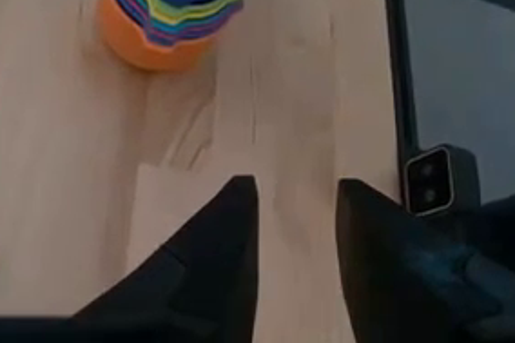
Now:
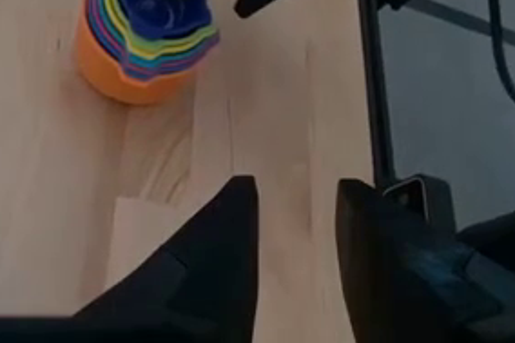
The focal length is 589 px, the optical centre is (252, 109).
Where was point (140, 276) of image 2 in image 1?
on the gripper
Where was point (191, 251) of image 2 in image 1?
on the gripper
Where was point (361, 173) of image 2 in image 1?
[385, 143]
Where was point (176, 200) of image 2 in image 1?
[199, 168]
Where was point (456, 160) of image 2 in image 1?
[476, 136]
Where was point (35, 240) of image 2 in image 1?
[58, 206]
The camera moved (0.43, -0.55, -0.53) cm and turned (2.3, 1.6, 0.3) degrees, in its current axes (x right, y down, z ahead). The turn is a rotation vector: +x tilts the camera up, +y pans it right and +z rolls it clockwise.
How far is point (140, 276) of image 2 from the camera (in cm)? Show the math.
Same point in image 1: it moves with the camera, so can't triangulate
Depth by eye ≈ 6.7 cm
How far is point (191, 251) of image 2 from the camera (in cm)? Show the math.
Same point in image 1: it moves with the camera, so can't triangulate
Depth by eye ≈ 7.4 cm
